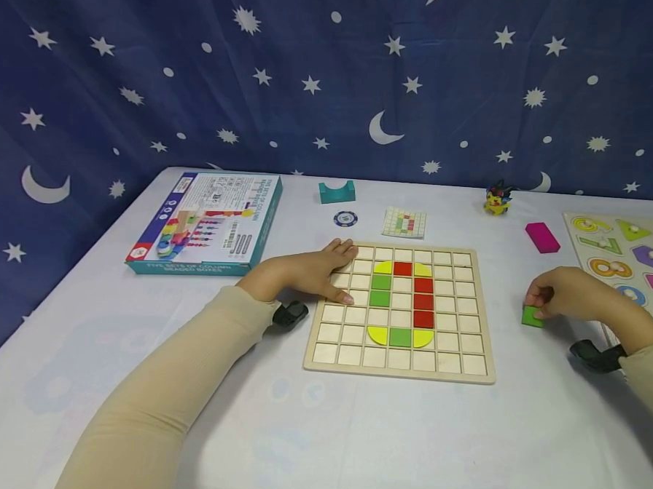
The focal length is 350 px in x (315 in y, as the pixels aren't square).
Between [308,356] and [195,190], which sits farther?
[195,190]

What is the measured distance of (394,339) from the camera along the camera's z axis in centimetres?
41.9

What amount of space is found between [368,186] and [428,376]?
1.293ft

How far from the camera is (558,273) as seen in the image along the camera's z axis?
15.03 inches

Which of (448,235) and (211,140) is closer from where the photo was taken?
(448,235)

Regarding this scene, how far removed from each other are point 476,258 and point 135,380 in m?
0.44

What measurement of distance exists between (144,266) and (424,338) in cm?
38.9

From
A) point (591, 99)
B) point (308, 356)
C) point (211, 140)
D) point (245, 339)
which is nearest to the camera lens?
point (245, 339)

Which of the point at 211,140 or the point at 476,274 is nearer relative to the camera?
the point at 476,274

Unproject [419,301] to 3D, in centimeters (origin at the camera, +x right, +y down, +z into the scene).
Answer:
(12.5, 8.6, 45.7)

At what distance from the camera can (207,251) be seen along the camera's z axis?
50.7 cm

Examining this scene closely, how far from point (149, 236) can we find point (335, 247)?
26.4 cm

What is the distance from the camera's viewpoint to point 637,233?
513mm

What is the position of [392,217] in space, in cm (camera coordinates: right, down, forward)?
(11.2, -5.2, 58.1)

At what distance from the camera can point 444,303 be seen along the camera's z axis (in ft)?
1.48

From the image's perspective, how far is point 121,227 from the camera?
1.997 feet

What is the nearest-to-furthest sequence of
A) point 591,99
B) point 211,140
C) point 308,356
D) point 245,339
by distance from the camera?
point 245,339 → point 308,356 → point 591,99 → point 211,140

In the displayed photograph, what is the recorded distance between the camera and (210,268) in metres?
0.50

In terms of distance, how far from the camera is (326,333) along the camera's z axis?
1.424 feet

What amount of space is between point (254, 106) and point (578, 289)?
53.8cm

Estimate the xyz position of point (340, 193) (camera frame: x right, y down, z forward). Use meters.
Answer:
(0.025, -0.097, 0.607)

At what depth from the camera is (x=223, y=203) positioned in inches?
22.80

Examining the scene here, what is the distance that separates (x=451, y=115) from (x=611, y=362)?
17.19 inches
